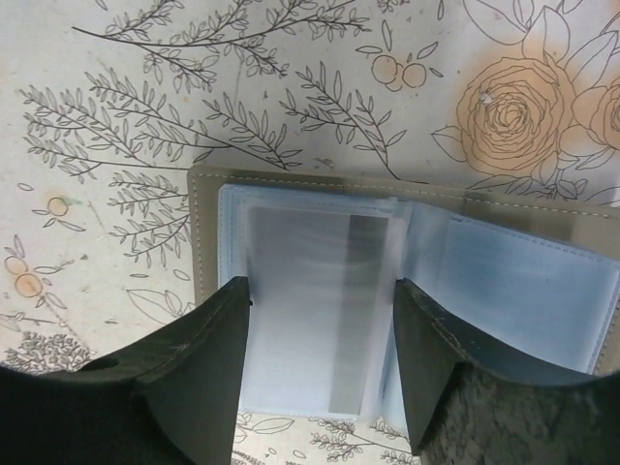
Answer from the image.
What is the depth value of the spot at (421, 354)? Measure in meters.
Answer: In camera coordinates, the spot at (421, 354) has a depth of 0.104 m.
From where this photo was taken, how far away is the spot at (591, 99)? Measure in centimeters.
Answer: Relative to the camera, the spot at (591, 99) sits at a depth of 14.0 cm.
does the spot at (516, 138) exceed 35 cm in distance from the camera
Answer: No
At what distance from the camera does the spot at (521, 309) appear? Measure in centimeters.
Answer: The camera sees the spot at (521, 309) at a depth of 14.2 cm.
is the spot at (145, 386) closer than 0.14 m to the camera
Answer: Yes
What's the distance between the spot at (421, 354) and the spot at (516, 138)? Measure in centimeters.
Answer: The spot at (421, 354) and the spot at (516, 138) sit about 9.0 cm from each other.
